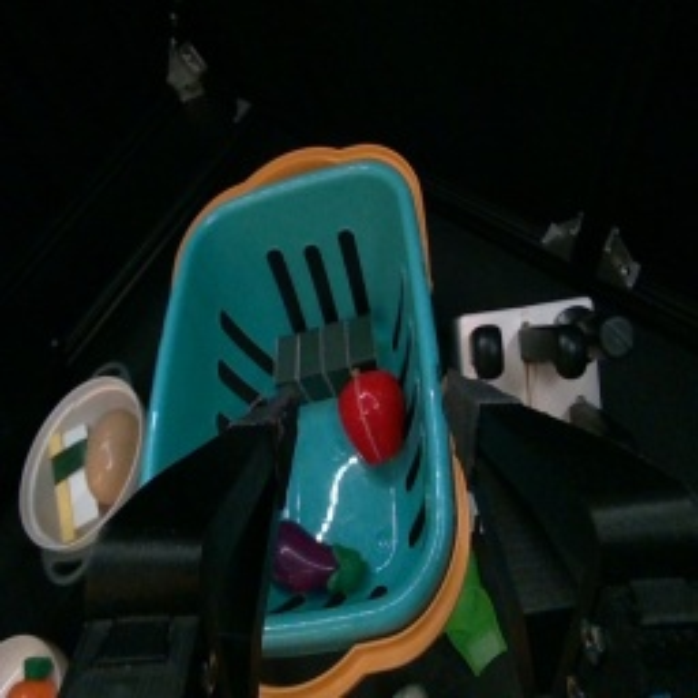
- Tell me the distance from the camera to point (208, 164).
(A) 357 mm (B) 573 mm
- B
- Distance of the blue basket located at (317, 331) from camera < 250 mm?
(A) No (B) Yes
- A
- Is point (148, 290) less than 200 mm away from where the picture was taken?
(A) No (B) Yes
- A
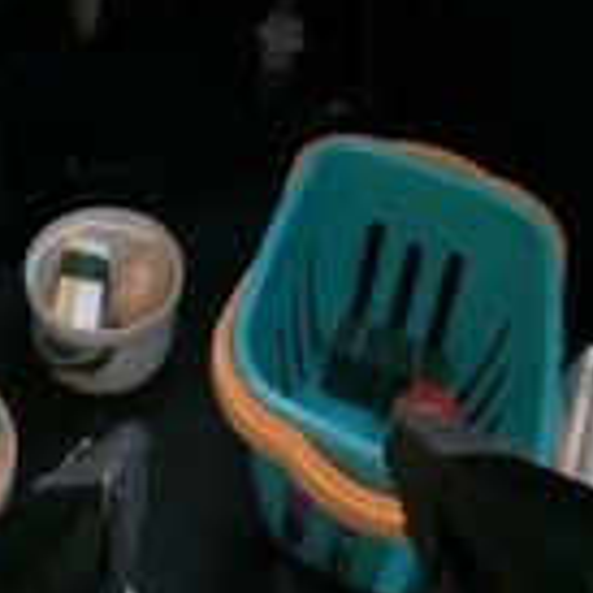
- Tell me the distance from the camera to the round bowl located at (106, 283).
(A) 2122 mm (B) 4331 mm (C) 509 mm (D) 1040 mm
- C
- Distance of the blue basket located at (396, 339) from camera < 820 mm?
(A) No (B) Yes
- B
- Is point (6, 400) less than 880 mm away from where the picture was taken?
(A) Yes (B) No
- A
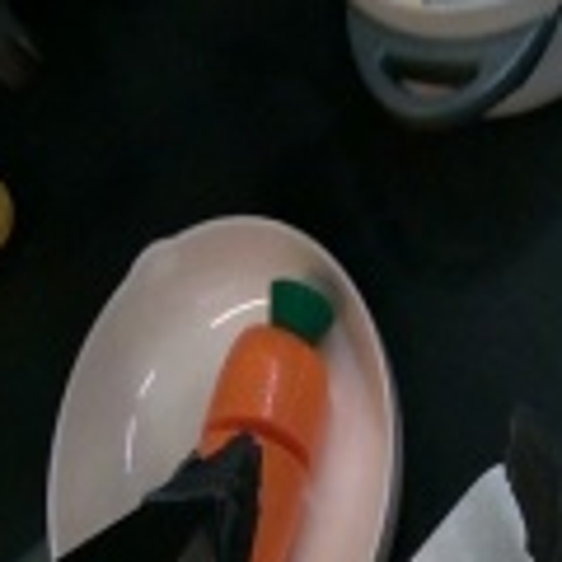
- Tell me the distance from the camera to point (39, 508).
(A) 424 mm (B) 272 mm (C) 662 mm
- B
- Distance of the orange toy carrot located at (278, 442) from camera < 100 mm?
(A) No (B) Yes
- A
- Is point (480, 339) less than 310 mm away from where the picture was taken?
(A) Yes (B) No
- A
